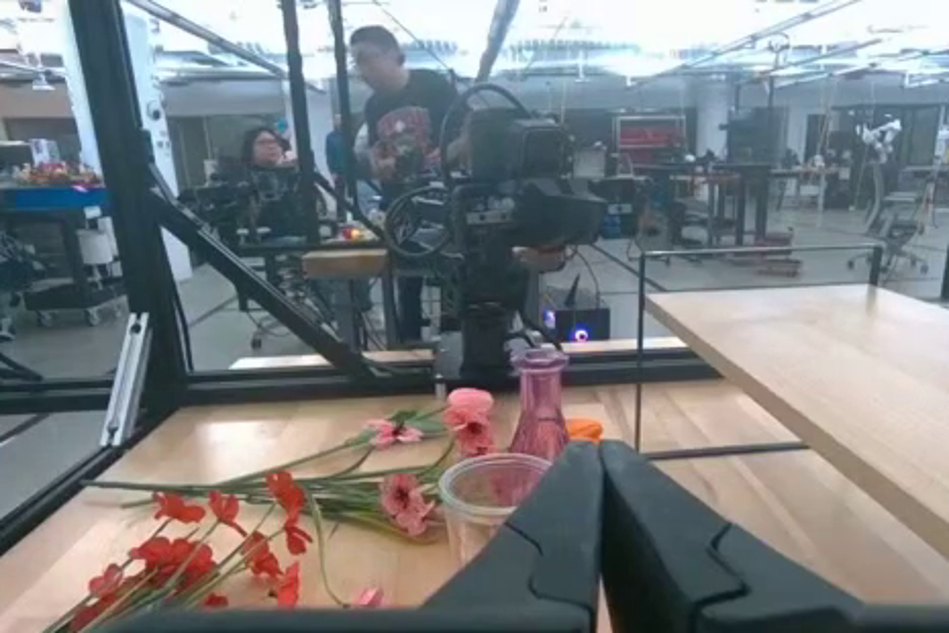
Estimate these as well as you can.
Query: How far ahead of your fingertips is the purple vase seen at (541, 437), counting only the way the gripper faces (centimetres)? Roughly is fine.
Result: 25 centimetres
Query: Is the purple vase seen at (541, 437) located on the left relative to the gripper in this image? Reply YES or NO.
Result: YES
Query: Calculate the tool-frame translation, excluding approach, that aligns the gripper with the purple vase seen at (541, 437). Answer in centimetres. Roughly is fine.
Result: left by 1 centimetre, down by 12 centimetres
